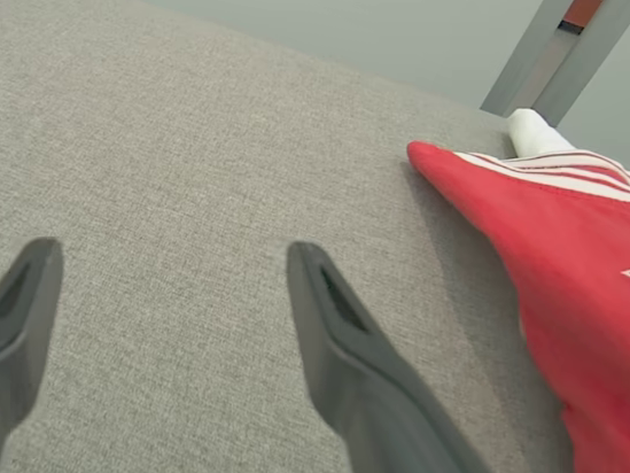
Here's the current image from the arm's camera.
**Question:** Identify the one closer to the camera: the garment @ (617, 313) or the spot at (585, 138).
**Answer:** the garment @ (617, 313)

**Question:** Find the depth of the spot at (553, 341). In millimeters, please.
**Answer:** approximately 232 mm

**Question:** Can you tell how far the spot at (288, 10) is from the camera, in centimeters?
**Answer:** approximately 75.2 cm

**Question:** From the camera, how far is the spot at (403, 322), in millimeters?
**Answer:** approximately 256 mm

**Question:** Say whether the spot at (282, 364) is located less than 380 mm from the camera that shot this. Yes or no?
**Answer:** yes

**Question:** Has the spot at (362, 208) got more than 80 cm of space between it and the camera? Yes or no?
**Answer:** no

